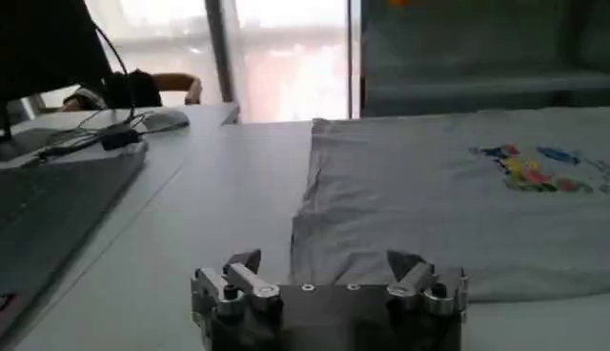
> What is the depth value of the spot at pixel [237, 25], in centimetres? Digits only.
163.6
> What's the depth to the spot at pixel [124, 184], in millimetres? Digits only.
465
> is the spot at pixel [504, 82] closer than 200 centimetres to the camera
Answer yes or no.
yes
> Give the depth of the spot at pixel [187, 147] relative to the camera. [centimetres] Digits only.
59.6
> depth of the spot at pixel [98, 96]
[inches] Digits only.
57.4
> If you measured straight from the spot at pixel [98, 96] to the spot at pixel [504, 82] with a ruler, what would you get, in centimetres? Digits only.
171.9
